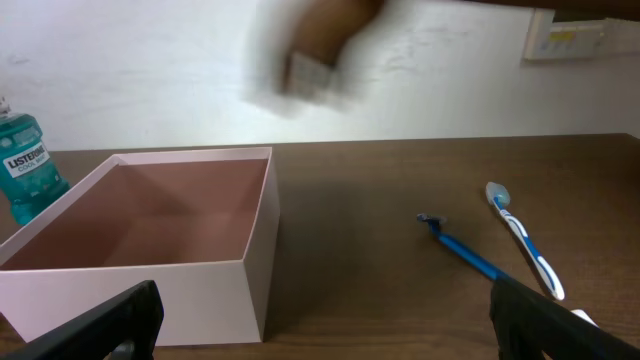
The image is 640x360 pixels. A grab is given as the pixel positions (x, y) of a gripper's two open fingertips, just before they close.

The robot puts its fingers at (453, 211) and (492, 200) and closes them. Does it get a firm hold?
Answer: No

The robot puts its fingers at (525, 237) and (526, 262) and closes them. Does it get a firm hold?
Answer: No

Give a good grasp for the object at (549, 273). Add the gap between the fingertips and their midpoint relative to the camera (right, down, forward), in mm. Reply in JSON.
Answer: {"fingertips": [[503, 234], [531, 235]], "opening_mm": 30, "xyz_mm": [226, 64, 363]}

